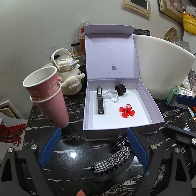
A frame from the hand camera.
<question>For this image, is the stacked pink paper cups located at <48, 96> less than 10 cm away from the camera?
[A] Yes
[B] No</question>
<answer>[B] No</answer>
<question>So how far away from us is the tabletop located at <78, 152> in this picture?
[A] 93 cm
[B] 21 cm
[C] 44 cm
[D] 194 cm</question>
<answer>[B] 21 cm</answer>
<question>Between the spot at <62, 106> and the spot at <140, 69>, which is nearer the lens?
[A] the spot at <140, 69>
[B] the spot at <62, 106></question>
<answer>[B] the spot at <62, 106></answer>
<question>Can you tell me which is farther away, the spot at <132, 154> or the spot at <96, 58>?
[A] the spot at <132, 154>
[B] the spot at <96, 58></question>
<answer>[B] the spot at <96, 58></answer>
